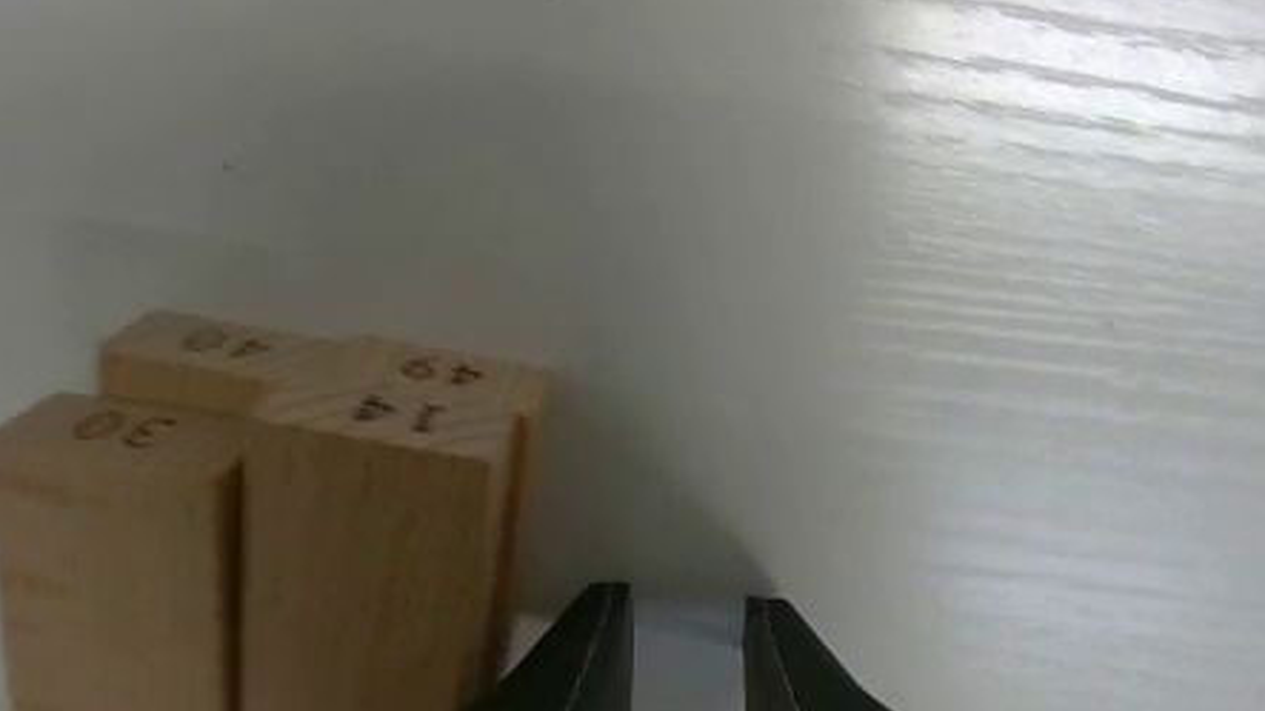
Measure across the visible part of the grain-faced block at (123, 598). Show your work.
Actual size: about 2.5 cm
Endpoints: (1, 598), (235, 598)
Size in pixels = 235 - 1 = 234 px
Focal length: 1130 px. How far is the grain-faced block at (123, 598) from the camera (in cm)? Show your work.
Distance = focal length * actual size / size in pixels = 1130 * 2.5 / 234 = 12.1 cm
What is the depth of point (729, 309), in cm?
13.1
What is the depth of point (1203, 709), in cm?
15.3
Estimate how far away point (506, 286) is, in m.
0.13
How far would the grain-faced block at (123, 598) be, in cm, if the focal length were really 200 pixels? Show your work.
Distance = focal length * actual size / size in pixels = 200 * 2.5 / 234 = 2.1 cm
